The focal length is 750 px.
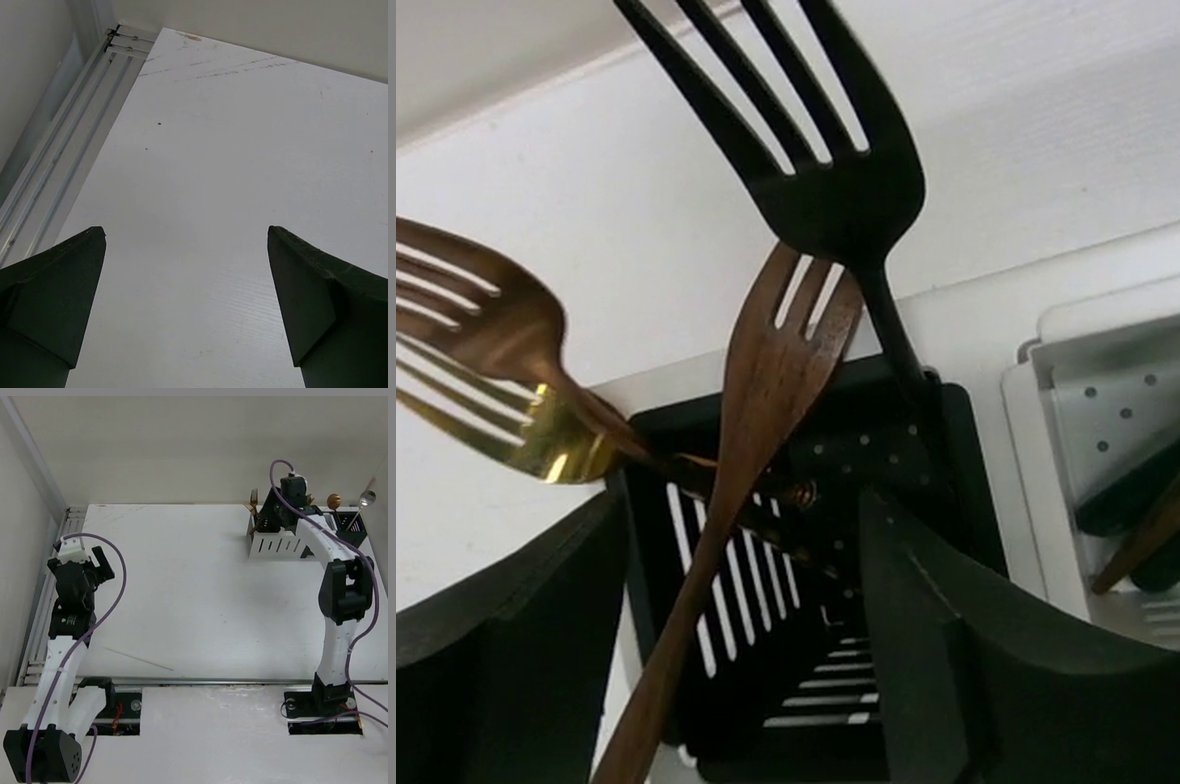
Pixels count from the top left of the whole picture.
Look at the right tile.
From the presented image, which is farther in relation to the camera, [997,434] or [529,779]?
[997,434]

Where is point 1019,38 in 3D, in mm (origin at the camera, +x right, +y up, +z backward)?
(82, 126, -269)

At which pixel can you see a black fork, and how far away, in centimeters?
(852, 203), 11.9 centimeters

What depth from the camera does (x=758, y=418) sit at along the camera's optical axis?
156 mm

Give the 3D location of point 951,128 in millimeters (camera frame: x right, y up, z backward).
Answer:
(60, 97, -277)

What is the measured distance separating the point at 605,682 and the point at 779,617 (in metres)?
0.11

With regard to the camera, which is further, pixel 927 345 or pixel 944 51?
pixel 944 51

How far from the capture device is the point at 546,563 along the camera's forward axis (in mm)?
101

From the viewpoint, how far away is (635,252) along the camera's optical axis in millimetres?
322

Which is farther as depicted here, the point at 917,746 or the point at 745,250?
the point at 745,250

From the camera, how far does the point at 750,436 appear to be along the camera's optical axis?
0.16m

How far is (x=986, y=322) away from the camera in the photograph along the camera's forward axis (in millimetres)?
144

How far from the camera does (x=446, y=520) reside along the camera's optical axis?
357mm

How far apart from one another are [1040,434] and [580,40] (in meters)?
0.28

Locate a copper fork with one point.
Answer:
(516, 324)

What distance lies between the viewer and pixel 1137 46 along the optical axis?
256mm

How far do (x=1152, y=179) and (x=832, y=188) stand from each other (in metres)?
0.18

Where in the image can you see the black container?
[927, 448]

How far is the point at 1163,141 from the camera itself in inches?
9.94

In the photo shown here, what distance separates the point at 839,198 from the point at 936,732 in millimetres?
78
